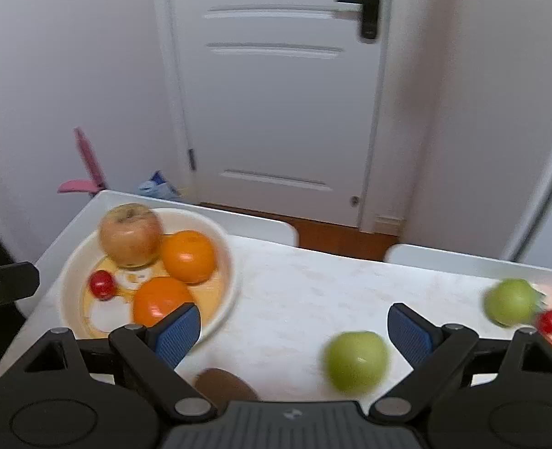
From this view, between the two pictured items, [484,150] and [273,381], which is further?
[484,150]

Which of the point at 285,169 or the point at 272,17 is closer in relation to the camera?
the point at 272,17

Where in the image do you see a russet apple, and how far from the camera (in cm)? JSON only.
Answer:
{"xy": [130, 234], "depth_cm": 32.5}

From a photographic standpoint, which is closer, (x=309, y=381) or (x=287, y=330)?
(x=309, y=381)

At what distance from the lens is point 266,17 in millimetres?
991

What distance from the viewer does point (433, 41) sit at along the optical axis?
2.896 feet

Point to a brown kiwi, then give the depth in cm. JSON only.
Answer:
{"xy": [225, 385], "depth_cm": 24.2}

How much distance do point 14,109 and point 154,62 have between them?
2.101ft

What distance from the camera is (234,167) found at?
1455 mm

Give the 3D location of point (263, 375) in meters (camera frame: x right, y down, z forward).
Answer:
(-0.012, 0.133, 0.279)

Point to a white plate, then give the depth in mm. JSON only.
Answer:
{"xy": [72, 266], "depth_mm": 334}

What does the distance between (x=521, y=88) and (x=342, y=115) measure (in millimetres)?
826

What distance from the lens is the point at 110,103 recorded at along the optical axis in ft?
3.20

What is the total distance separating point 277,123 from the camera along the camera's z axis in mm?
1256

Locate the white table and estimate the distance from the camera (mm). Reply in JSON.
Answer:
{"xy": [310, 285], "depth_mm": 352}

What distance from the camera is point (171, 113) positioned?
4.363ft

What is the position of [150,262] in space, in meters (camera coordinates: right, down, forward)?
(-0.145, 0.043, 0.371)

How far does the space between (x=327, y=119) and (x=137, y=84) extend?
2.314 ft

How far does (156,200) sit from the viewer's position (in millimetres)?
407

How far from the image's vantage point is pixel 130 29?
95.0 centimetres

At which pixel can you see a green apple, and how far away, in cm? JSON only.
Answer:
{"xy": [356, 361], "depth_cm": 24.2}

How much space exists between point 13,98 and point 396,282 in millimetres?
901

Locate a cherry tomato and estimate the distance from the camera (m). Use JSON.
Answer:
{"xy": [550, 320], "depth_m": 0.270}
